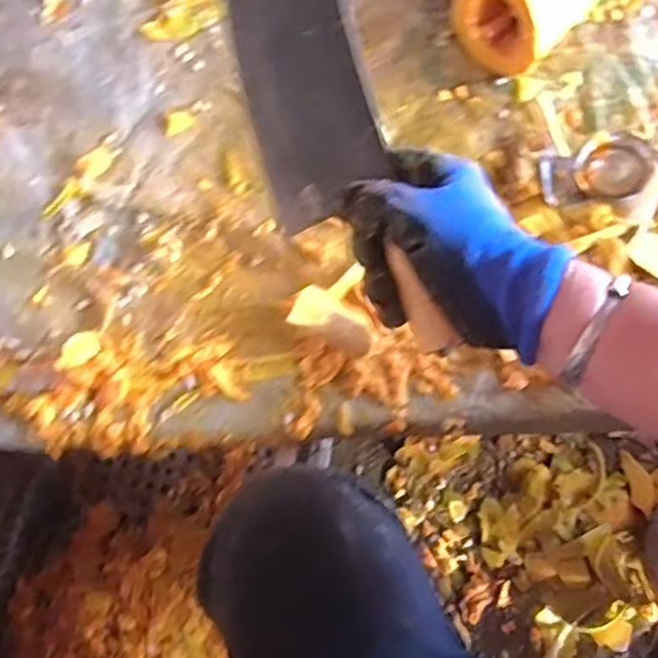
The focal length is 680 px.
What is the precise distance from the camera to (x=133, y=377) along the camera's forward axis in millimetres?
583

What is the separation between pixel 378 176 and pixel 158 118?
0.36 metres

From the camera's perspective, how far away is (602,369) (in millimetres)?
334

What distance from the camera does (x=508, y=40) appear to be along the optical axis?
67.1 centimetres

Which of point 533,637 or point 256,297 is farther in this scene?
point 533,637

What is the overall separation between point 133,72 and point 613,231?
487mm

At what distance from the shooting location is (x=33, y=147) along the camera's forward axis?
69.3 cm

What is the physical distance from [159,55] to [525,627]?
738 millimetres

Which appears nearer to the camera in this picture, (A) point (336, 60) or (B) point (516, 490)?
(A) point (336, 60)

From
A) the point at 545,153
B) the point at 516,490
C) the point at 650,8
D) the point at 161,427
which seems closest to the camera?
the point at 161,427

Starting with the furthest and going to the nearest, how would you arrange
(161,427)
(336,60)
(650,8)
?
(650,8)
(161,427)
(336,60)

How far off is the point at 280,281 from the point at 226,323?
60mm

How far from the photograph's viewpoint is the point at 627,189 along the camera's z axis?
0.62m

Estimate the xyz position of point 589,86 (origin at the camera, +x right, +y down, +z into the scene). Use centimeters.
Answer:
(25.8, -23.4, 69.0)

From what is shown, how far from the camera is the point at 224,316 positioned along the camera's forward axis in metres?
0.60

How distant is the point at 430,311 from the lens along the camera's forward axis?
1.282 feet

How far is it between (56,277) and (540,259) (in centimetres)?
45.4

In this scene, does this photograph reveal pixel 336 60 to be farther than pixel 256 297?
No

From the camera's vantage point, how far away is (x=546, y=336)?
346 millimetres

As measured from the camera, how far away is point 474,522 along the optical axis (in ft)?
2.67

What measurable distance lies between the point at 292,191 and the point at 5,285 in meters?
0.33

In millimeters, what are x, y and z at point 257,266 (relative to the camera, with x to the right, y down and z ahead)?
(-61, -52, 620)

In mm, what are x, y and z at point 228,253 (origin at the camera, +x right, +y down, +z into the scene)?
(-88, -64, 630)
